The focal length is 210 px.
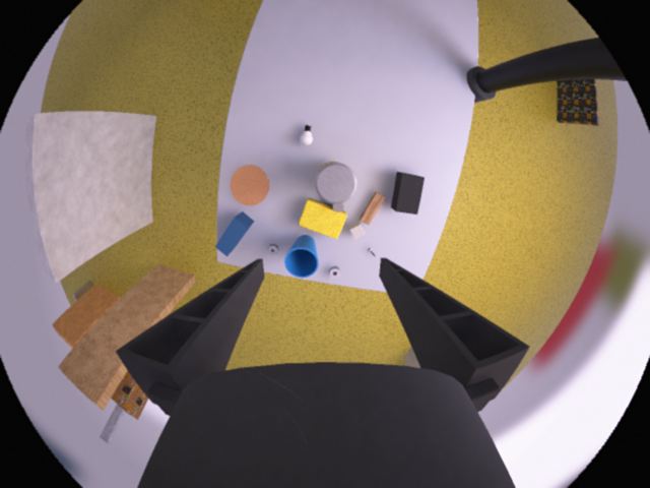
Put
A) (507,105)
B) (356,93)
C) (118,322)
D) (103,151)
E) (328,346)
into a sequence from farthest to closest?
(328,346), (507,105), (118,322), (103,151), (356,93)

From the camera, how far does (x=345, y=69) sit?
337mm

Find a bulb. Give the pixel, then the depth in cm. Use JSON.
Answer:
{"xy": [307, 135], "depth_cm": 37.6}

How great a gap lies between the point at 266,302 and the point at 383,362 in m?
1.283

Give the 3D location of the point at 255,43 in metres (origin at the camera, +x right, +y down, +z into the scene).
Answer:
(-0.152, -0.440, 0.303)

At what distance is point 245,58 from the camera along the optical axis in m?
0.318

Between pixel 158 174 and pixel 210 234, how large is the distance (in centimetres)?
60.1

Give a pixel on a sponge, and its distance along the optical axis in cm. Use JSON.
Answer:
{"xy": [322, 219], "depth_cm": 43.5}

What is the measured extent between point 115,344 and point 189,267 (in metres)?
0.835

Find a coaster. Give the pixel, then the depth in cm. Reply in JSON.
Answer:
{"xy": [249, 185], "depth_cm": 43.1}

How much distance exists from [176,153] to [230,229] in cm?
115.9

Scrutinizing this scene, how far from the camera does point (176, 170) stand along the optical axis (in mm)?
1120

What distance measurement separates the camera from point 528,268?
1441mm

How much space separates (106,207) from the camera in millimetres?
752

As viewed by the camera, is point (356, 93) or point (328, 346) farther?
point (328, 346)

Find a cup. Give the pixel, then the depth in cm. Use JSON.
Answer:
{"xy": [302, 257], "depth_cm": 47.4}

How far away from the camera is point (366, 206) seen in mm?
454

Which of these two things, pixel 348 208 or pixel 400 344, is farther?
pixel 400 344

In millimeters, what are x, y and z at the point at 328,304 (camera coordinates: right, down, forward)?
(26, 441, 1517)

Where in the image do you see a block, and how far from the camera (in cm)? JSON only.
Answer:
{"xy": [356, 230], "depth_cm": 45.1}

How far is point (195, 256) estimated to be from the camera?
1.367 m

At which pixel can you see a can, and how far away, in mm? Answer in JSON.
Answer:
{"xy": [335, 182], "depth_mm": 317}

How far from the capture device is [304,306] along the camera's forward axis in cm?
152.5
